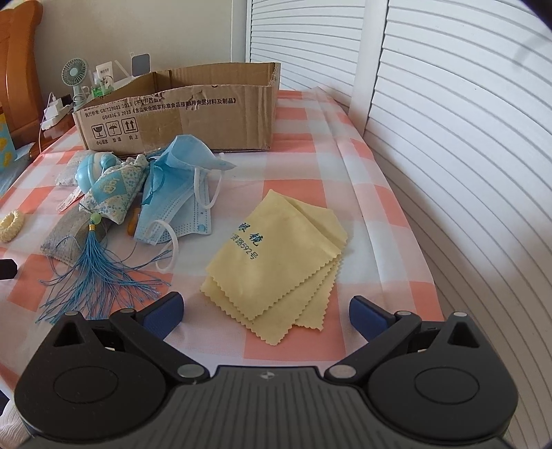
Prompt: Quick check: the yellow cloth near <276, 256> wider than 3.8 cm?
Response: Yes.

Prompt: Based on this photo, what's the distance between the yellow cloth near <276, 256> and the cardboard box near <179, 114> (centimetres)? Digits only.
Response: 19.2

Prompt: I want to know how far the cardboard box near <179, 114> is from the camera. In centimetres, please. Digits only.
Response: 24.2

